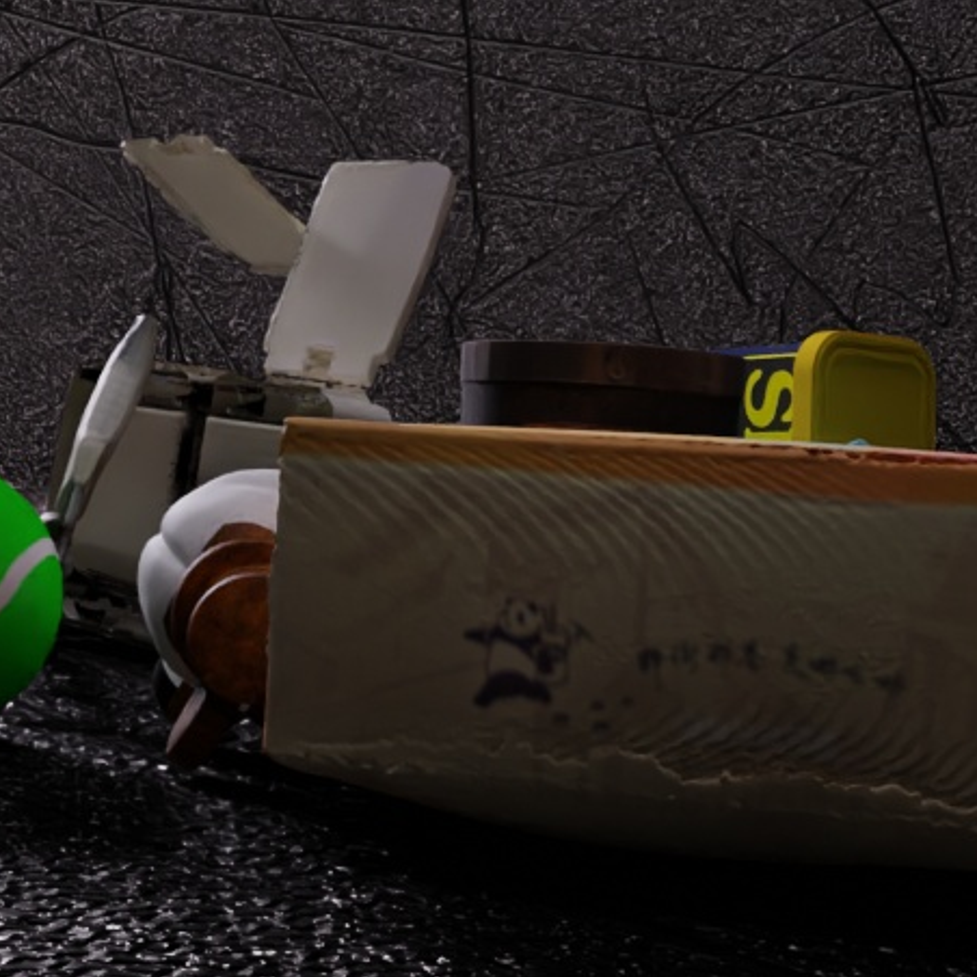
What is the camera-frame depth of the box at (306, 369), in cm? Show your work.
Edge pixels: (184, 136), (123, 596)
True size across the line of sight ≈ 16.0 cm
Size in pixels = √((184 − 123)² + (596 − 136)²) = 464 px
Focal length ≈ 1980 px
Distance from the camera = focal length × true size ÷ size in pixels = 1980 × 16.0 ÷ 464 = 68.3 cm
